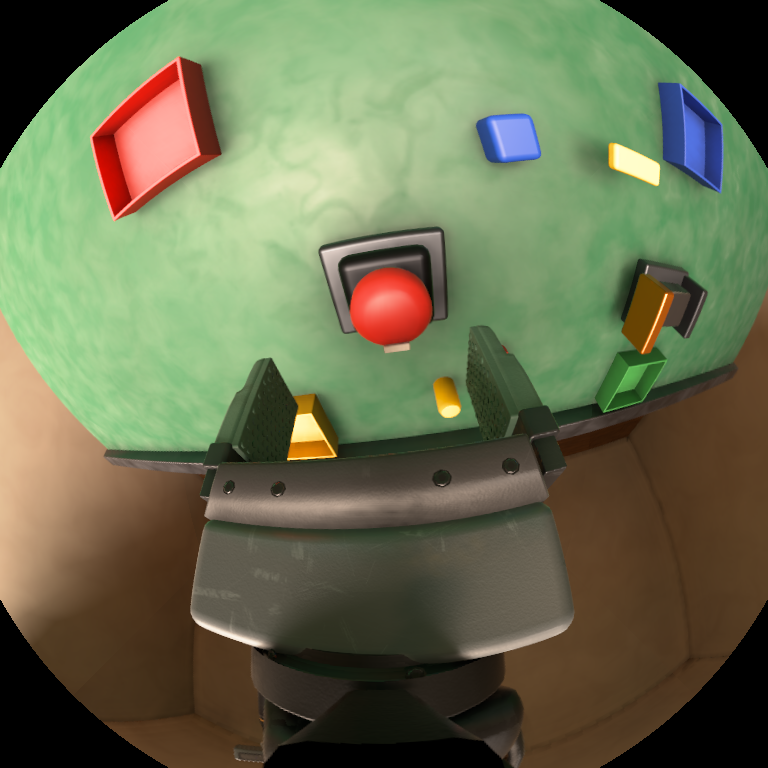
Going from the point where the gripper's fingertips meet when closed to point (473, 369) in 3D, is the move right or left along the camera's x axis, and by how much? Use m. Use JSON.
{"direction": "right", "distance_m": 0.046}

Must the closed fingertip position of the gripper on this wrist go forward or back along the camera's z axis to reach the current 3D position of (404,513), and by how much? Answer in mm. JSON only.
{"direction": "back", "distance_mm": 76}

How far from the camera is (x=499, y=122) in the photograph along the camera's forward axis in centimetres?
8.5

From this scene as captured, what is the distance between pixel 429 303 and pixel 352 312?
0.144 feet

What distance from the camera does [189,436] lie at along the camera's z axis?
1.091 ft

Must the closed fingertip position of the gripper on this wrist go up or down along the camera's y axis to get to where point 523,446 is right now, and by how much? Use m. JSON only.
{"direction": "down", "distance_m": 0.023}

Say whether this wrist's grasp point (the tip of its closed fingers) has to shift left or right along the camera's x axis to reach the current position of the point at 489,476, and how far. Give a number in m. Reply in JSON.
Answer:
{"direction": "right", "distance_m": 0.031}

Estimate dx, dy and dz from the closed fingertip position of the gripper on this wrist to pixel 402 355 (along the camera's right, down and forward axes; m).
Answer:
(0.022, -0.019, 0.108)

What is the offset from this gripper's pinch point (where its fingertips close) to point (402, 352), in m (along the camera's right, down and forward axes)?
(0.022, -0.022, 0.106)

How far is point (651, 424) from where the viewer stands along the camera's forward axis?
1.629m

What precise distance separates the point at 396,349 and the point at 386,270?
0.047 meters

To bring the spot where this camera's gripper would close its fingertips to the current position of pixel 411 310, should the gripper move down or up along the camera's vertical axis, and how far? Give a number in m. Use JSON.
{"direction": "up", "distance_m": 0.033}

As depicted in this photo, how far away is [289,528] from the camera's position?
2.23 inches

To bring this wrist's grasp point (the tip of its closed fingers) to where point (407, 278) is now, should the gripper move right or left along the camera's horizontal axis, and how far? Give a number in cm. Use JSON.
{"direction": "right", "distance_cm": 1.8}

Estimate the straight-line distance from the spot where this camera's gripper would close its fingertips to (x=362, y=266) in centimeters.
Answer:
6.8

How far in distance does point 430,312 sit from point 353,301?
0.146 feet

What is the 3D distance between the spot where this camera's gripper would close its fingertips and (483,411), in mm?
57

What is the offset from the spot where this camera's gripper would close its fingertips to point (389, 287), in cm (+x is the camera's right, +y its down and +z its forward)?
(0.8, -4.4, 0.2)

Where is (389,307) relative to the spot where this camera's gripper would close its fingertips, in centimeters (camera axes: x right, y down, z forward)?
(0.8, -3.4, 0.7)

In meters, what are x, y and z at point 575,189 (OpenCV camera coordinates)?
(0.145, -0.147, 0.124)
